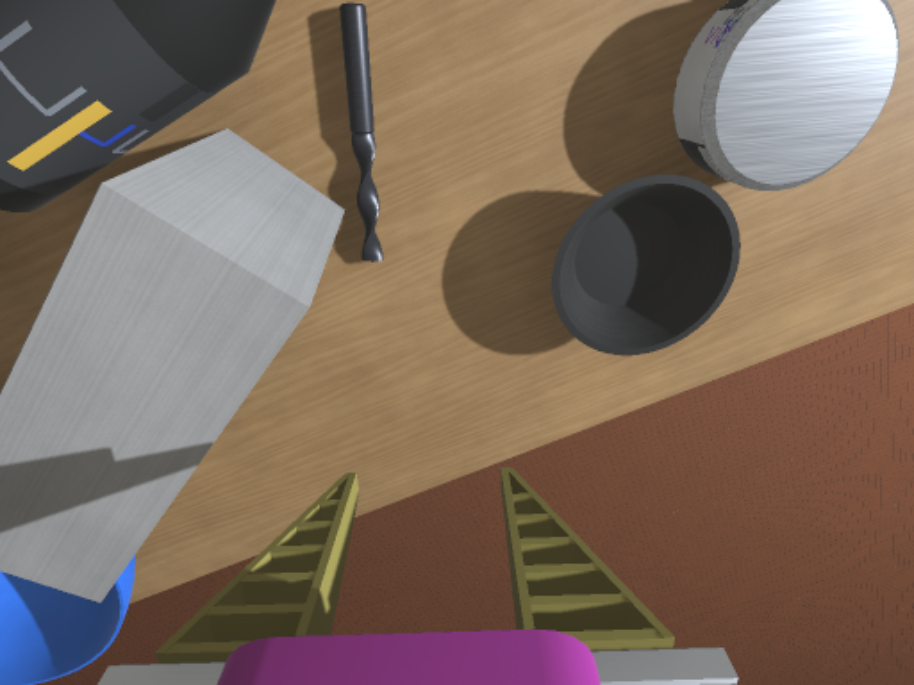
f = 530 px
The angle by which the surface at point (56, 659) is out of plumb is 9°.
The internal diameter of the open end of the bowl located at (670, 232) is 86 millimetres.
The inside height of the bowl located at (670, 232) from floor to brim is 24 millimetres.
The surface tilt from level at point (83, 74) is 17°.
